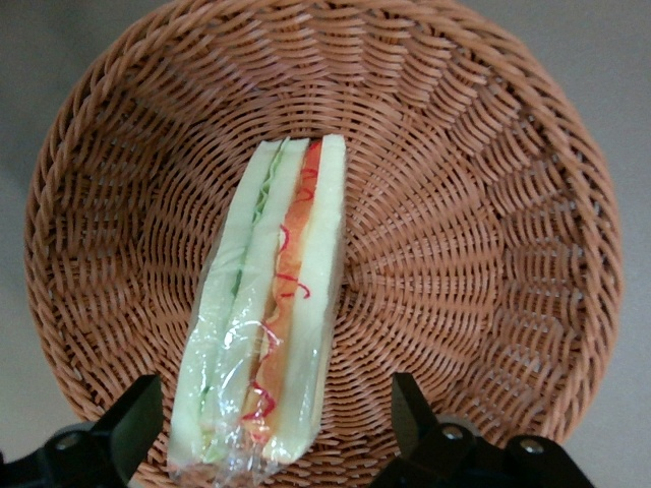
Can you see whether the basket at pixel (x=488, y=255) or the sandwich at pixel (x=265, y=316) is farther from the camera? the basket
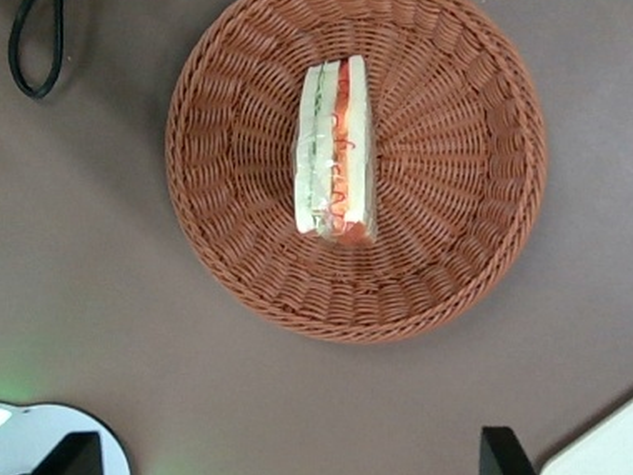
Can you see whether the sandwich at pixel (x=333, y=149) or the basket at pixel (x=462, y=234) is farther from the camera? the basket
